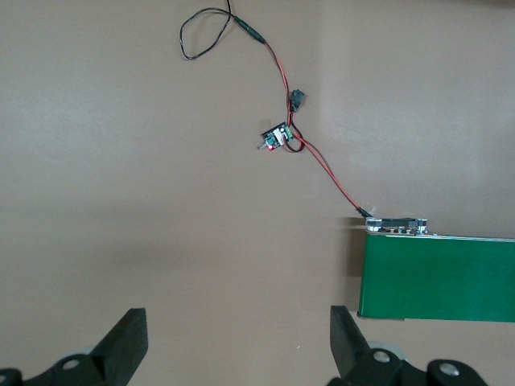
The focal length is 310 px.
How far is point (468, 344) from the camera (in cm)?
63.4
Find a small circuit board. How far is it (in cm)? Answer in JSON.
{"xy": [279, 134], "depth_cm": 56.6}
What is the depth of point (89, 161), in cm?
57.3
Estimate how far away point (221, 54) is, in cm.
55.9
